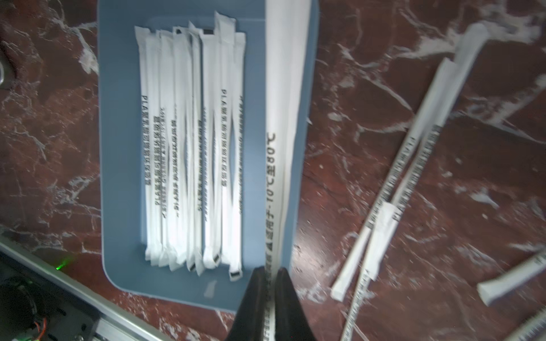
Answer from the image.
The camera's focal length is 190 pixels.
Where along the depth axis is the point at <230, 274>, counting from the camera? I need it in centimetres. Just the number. 21.0
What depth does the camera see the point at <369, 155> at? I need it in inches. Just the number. 7.6
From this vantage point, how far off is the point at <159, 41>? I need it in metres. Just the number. 0.193
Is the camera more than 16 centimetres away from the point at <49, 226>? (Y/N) Y
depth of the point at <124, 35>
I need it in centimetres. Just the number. 19.3
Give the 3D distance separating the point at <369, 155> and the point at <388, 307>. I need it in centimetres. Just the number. 15.4
